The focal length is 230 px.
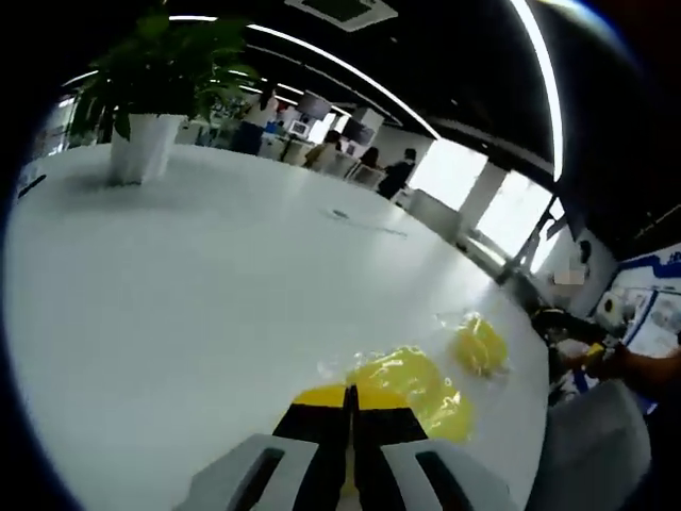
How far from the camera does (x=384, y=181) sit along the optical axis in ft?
10.773

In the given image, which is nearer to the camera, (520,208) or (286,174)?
(286,174)

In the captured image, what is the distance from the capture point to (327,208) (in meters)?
0.534

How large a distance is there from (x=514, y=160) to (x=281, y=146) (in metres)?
4.331

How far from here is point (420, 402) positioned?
0.121 meters

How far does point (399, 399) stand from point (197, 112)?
50.1cm

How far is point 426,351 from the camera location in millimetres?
237

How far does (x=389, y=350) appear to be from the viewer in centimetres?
21.4

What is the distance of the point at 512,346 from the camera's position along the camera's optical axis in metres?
0.366

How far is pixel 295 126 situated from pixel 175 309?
132.56 inches

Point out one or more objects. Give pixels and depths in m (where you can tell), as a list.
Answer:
- table (213, 277): 0.182 m
- plant (149, 97)

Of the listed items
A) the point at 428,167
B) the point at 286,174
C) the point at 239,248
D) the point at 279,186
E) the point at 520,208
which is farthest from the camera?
the point at 428,167

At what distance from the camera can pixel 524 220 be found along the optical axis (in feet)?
11.022

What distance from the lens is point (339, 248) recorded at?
1.192ft

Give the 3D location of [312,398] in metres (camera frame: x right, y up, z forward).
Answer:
(-0.017, -0.054, 0.088)

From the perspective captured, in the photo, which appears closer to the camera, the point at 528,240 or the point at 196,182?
the point at 196,182

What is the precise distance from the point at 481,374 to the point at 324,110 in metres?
3.576

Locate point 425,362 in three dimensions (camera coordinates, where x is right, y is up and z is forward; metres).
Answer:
(0.053, -0.063, 0.150)
